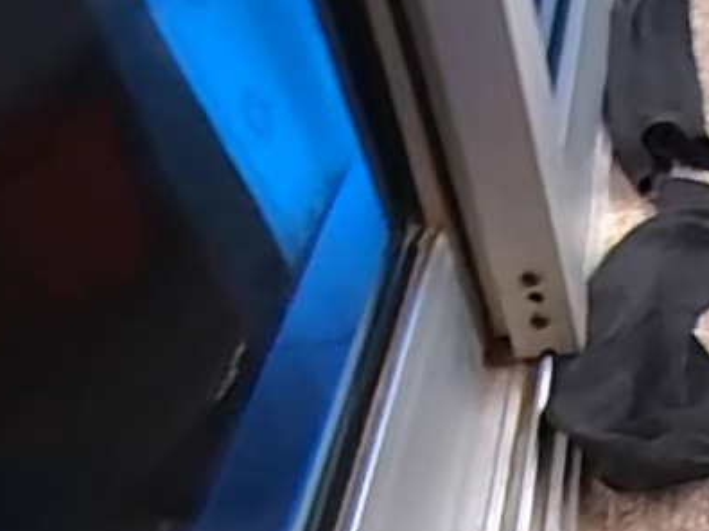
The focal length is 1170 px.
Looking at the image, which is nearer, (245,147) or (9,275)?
(245,147)

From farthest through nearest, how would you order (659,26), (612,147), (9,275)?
(9,275) > (659,26) > (612,147)

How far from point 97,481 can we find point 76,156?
0.662m

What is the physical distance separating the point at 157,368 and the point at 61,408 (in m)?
0.183

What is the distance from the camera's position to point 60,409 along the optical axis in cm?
235.9

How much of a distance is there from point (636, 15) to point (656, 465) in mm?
430

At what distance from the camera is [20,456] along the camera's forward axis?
2.374 m

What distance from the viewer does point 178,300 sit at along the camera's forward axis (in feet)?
7.403

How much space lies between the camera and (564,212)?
25.69 inches

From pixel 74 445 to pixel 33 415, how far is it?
3.55 inches

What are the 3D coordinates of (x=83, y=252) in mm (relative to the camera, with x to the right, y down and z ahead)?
(-439, -19, 2208)

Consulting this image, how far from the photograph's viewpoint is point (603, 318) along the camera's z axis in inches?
21.62

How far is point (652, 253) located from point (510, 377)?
0.334ft

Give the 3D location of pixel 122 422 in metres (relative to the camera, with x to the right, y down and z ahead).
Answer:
(-0.408, 0.297, 2.366)

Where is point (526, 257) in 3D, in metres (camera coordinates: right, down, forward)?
(0.076, -0.004, 0.512)

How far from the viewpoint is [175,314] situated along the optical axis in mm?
2287

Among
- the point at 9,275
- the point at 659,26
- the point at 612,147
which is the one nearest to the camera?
the point at 612,147

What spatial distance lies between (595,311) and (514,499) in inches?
4.55

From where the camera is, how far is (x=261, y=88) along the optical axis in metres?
0.668

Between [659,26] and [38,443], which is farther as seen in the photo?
[38,443]

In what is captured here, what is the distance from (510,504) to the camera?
48.4cm

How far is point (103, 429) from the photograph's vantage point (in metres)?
2.364

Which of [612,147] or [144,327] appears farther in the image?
[144,327]
